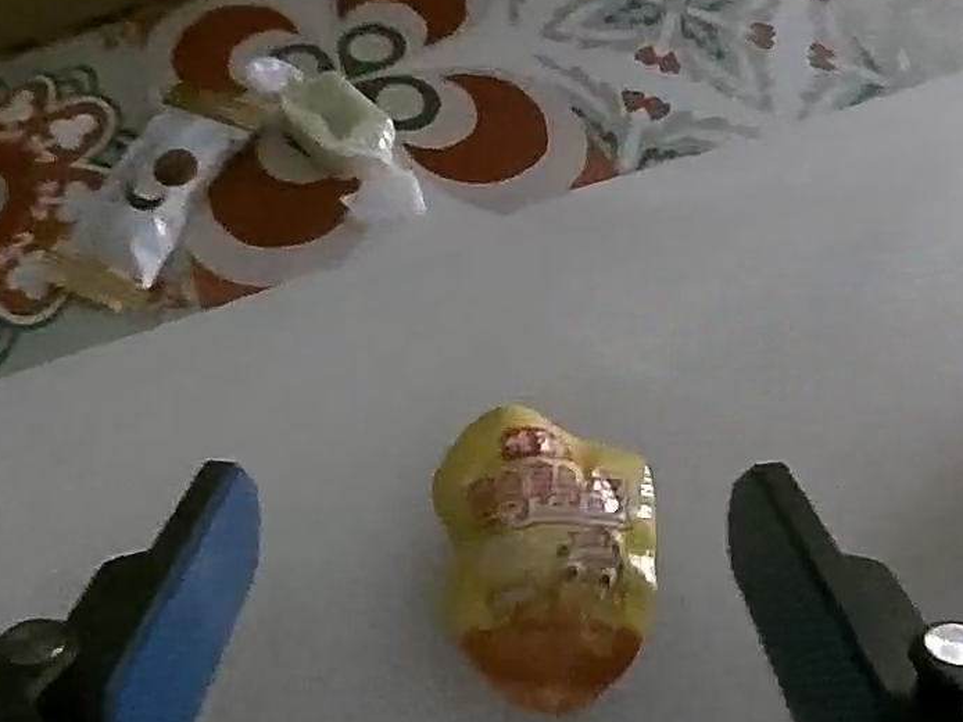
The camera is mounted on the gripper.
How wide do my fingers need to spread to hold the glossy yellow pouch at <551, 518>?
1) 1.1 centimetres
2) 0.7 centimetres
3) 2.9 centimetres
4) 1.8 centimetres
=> 3) 2.9 centimetres
